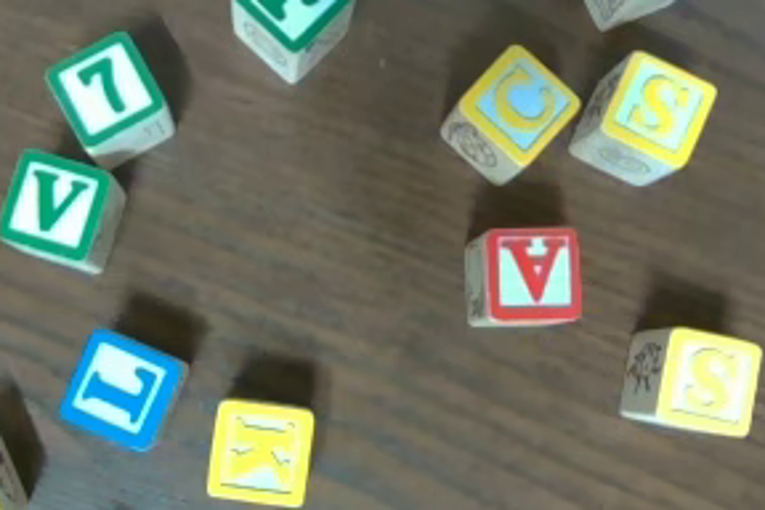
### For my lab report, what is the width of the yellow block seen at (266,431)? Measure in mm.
29 mm

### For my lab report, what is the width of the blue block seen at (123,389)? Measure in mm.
30 mm

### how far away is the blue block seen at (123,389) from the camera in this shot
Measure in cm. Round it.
27 cm

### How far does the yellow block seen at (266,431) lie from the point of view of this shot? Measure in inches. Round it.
10 in

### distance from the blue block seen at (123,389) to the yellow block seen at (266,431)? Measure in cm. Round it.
5 cm

